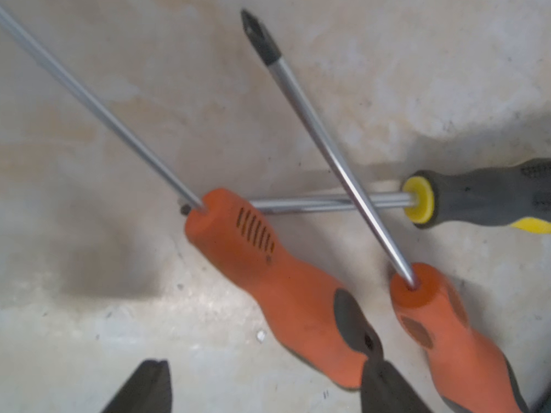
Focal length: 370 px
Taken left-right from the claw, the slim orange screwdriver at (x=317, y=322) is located 1.8 centimetres right.
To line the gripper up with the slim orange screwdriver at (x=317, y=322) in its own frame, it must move 0.4 centimetres up.
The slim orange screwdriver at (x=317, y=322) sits 10.2 centimetres from the camera.
